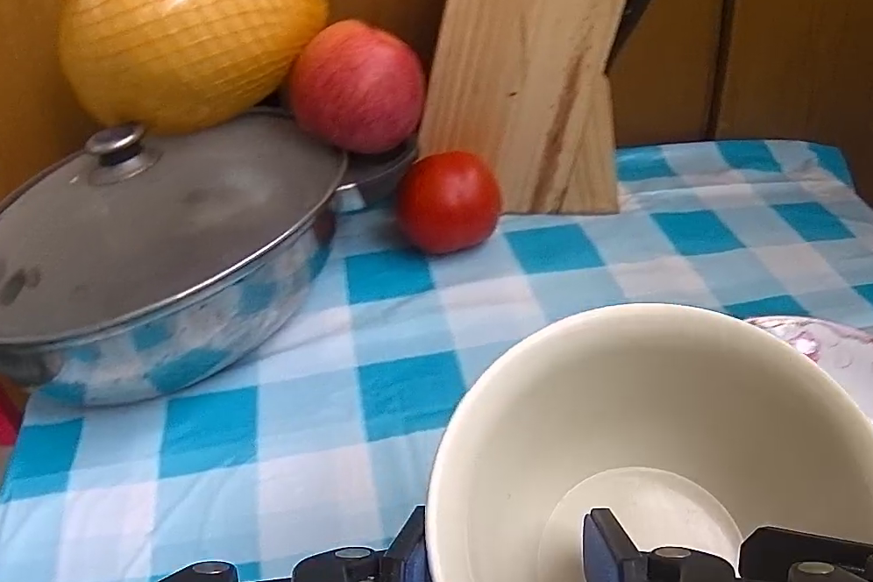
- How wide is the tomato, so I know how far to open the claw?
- 6.8 cm
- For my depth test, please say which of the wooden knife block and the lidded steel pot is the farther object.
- The wooden knife block
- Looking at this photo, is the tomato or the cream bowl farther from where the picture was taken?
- The tomato
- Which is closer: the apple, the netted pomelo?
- The netted pomelo
